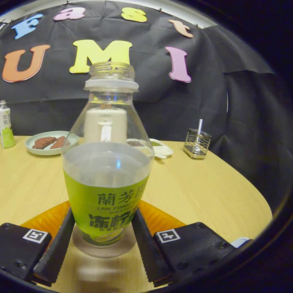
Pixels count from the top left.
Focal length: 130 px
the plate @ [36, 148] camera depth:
0.281 m
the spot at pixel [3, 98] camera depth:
0.320 m
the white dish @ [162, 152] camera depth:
0.444 m
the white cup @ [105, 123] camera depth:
0.074 m
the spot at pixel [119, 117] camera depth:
0.078 m
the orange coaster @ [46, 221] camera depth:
0.067 m
